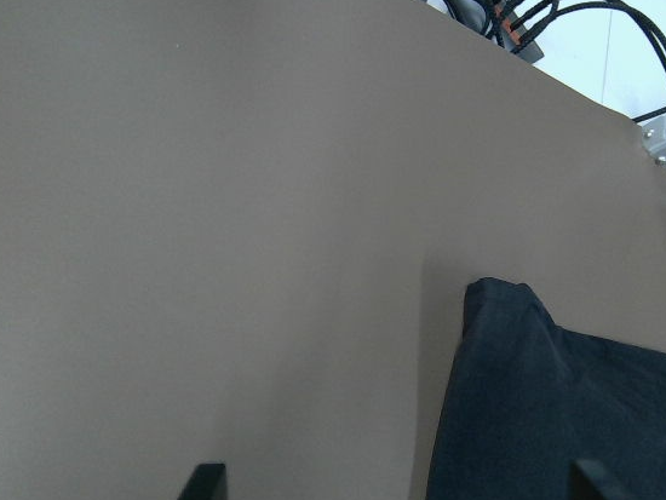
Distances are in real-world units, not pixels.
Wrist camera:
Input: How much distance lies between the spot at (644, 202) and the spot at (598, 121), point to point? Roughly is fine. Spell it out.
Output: eighty millimetres
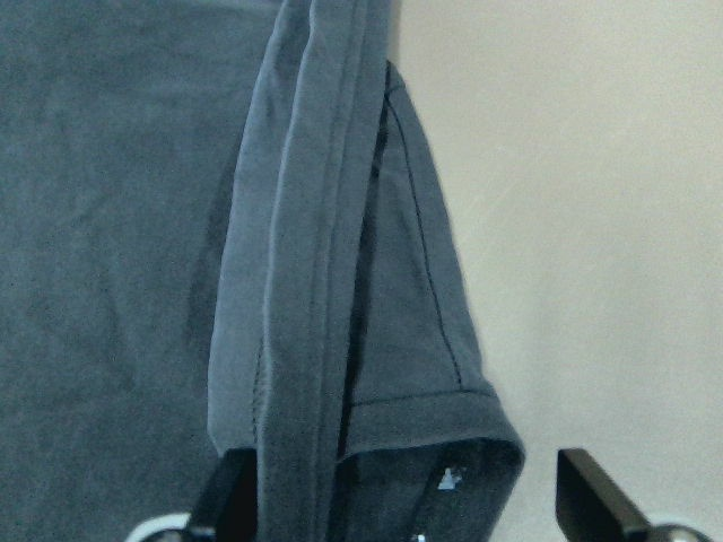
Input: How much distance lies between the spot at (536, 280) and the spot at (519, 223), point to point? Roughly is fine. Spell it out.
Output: twenty-seven millimetres
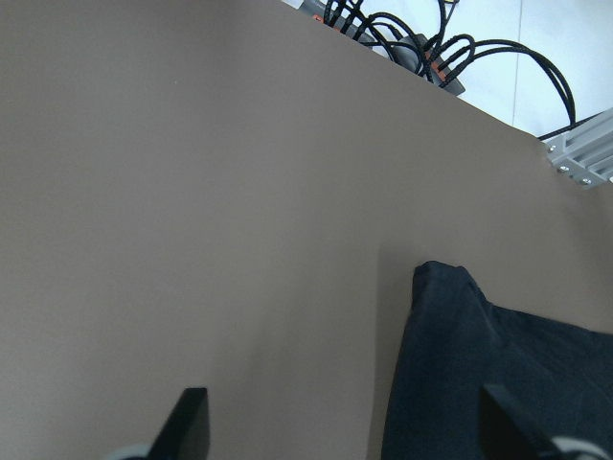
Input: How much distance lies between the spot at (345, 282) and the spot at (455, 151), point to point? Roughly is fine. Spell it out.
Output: one hundred ninety-seven millimetres
